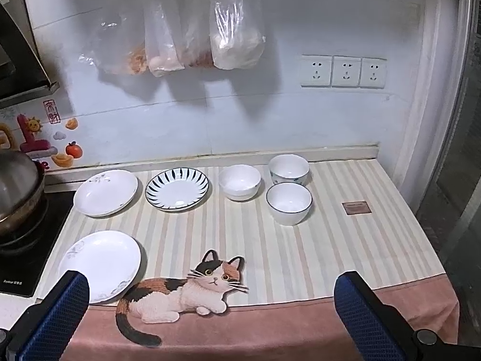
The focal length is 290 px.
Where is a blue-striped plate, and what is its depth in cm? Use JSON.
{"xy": [177, 189], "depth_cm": 83.8}
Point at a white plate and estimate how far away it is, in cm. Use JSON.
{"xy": [100, 265], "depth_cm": 64.5}
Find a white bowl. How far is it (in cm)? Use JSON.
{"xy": [239, 182], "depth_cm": 78.2}
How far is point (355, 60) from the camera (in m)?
0.675
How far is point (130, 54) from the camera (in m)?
0.614
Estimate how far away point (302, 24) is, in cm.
62.6
